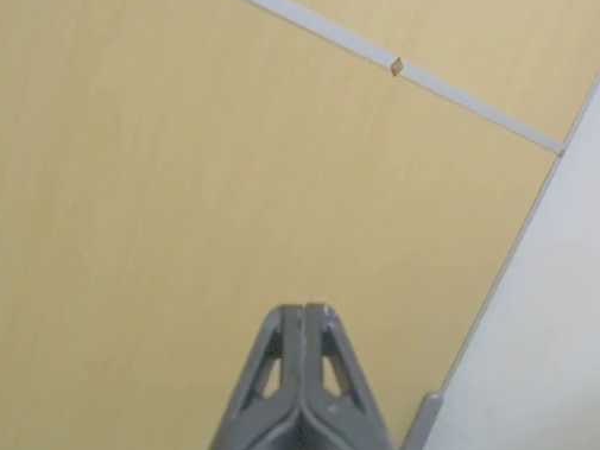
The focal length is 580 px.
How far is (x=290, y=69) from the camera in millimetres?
658

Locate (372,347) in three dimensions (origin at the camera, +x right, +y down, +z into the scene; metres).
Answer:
(0.120, 0.205, 0.955)

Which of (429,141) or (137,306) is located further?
(429,141)

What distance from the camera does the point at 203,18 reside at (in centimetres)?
57.6

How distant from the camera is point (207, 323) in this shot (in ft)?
2.351

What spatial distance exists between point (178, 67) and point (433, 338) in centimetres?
71.4

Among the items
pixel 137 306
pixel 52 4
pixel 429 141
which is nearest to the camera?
pixel 52 4

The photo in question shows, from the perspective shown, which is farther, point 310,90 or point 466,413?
point 466,413

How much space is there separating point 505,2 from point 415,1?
0.182m

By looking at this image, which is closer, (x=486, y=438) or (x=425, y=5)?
(x=425, y=5)

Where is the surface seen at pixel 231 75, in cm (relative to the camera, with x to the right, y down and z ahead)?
(-7.1, -15.2, 61.7)

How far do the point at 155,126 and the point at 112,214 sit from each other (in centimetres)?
9.7

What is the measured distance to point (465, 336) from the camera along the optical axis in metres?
1.147

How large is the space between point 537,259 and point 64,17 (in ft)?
2.979

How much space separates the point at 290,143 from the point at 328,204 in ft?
0.370

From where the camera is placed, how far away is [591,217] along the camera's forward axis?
103.6 cm

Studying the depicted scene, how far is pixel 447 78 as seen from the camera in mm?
816

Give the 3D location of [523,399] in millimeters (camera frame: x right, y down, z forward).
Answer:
(429, 336, 1078)

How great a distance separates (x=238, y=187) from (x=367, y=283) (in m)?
0.305

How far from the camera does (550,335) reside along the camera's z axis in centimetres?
105.9

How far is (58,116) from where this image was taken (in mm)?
525

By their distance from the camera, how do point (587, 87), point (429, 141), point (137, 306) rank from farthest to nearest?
point (587, 87), point (429, 141), point (137, 306)

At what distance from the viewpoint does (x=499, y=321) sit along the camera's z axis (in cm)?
113.3
